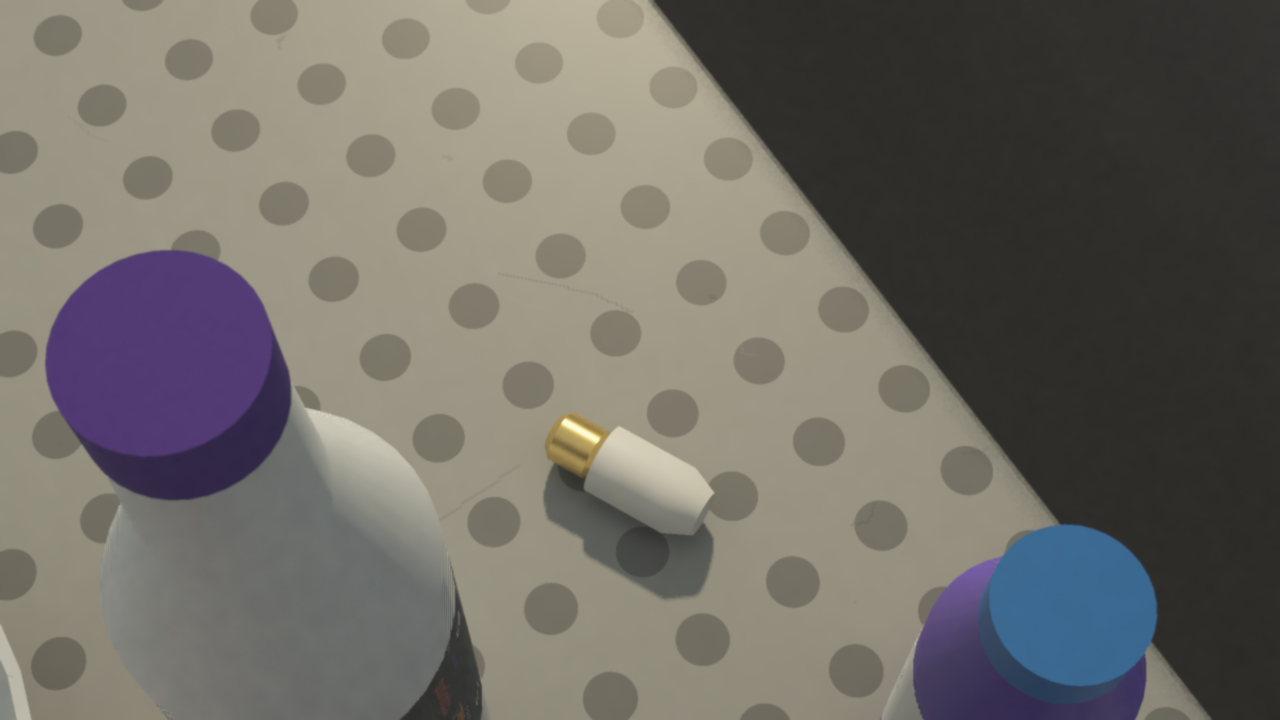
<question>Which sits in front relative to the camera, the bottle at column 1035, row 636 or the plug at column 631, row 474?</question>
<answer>the bottle</answer>
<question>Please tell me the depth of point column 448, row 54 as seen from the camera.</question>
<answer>about 55.7 cm</answer>
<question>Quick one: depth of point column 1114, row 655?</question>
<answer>about 35.9 cm</answer>
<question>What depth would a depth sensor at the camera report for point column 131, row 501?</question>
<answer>about 28.7 cm</answer>
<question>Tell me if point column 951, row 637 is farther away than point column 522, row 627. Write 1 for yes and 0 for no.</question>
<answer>0</answer>
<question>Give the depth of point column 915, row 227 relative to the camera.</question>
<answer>about 77.7 cm</answer>
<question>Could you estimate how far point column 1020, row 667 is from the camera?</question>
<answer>about 36.0 cm</answer>
